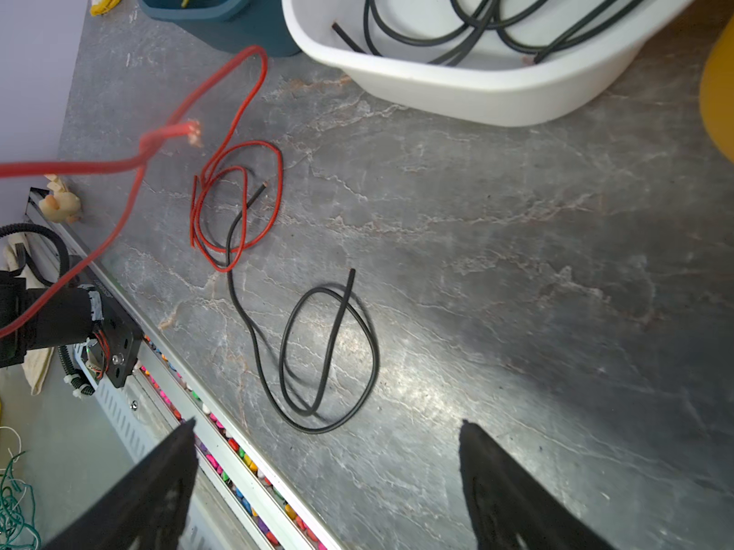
In this photo, with respect to the teal bin located at column 231, row 24, does the white plastic tub located at column 497, row 90 appear left or right?
=> right
If the white plastic tub located at column 497, row 90 is the reference, is the teal bin located at column 231, row 24 farther from the camera or closer?
=> farther
